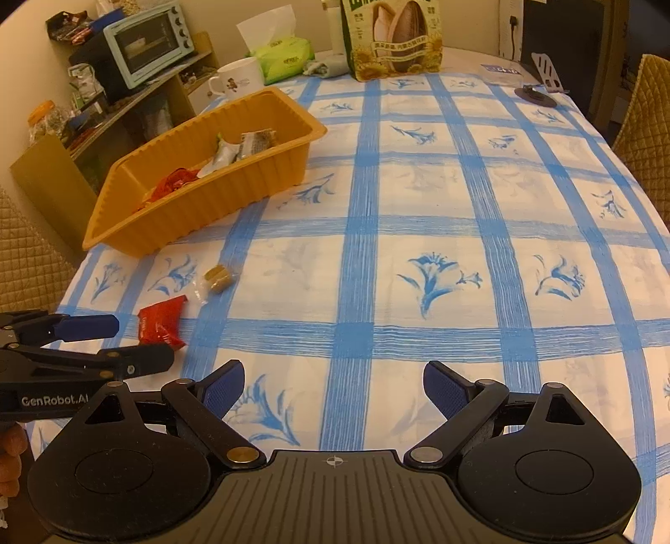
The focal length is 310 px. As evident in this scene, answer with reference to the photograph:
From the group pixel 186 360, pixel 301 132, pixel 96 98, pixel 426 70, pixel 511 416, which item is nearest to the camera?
pixel 511 416

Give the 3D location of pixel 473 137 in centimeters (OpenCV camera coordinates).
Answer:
(18.0, -19.6, 34.2)

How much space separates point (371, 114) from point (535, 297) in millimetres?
346

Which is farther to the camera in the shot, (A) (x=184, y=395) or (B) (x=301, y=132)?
(B) (x=301, y=132)

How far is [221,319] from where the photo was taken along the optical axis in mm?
245

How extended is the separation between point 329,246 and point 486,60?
0.713m

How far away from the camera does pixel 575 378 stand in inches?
6.62

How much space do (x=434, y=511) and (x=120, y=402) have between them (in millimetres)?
80

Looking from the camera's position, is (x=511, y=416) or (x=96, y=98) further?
(x=96, y=98)

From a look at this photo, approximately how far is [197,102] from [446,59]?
0.987 metres

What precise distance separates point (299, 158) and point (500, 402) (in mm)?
284

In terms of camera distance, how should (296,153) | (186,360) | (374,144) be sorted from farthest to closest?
(374,144) → (296,153) → (186,360)

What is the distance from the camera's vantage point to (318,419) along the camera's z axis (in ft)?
0.621

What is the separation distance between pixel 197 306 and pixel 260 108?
30.9 cm

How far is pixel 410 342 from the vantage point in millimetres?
209

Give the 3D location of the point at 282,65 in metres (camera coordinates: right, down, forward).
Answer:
(-0.115, -0.494, 0.554)

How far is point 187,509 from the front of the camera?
0.127ft

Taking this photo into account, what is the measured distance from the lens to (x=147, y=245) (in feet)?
0.969

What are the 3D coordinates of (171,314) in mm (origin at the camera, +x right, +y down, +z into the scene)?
(-136, 21, 236)

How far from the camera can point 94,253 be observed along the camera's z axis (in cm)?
34.1

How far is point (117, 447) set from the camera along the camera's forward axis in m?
0.050

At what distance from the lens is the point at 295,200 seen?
0.313 m

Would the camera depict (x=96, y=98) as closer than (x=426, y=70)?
No
